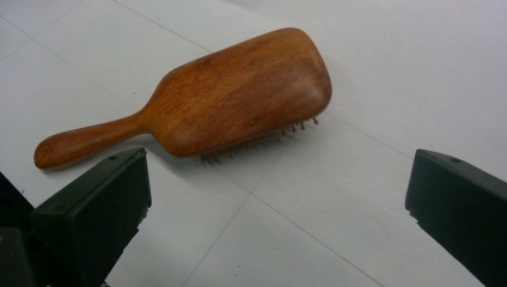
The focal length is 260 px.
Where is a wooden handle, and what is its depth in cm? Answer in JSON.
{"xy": [71, 146], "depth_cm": 20.2}
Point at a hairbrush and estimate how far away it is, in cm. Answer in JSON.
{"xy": [252, 89], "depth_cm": 17.7}
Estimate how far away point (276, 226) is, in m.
0.19
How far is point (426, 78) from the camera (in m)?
0.23
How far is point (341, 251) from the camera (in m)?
0.18
